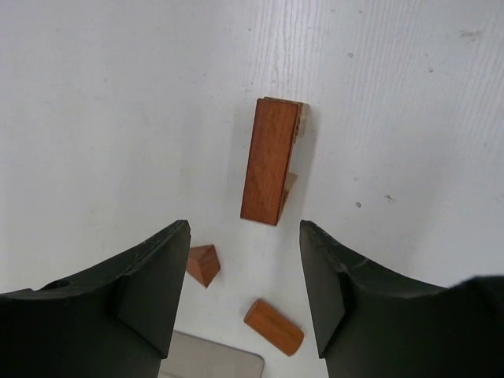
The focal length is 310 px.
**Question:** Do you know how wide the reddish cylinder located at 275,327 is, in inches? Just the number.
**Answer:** 1.1

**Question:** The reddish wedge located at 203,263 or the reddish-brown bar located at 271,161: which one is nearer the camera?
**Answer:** reddish-brown bar

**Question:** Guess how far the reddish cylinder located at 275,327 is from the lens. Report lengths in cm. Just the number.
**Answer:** 31.2

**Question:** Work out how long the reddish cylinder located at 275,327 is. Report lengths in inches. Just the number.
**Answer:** 2.4

